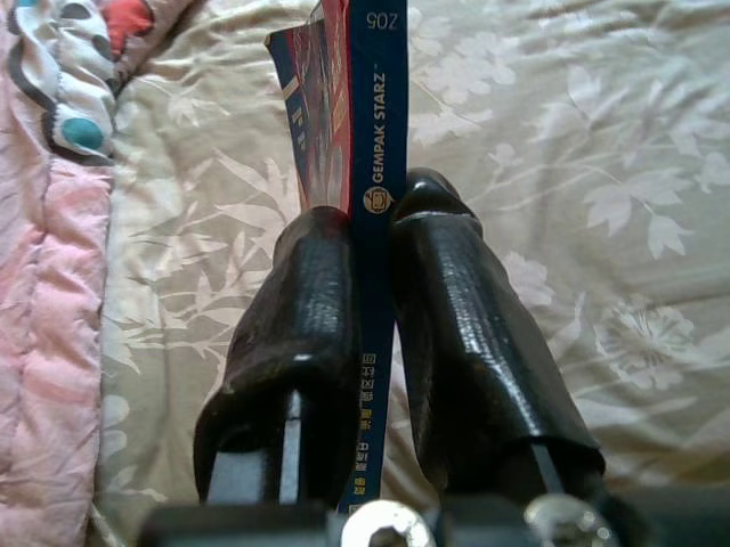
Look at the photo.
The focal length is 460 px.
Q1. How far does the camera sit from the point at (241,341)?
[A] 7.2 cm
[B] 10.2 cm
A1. [A] 7.2 cm

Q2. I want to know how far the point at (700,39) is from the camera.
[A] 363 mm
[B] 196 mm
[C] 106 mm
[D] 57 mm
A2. [A] 363 mm

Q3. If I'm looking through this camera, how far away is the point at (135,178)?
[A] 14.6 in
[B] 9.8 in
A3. [A] 14.6 in

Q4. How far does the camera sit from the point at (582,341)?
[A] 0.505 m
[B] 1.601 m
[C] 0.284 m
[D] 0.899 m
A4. [C] 0.284 m

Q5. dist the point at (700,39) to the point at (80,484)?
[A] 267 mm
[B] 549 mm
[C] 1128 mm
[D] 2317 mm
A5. [B] 549 mm

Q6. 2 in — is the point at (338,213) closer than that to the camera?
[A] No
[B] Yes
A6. [A] No

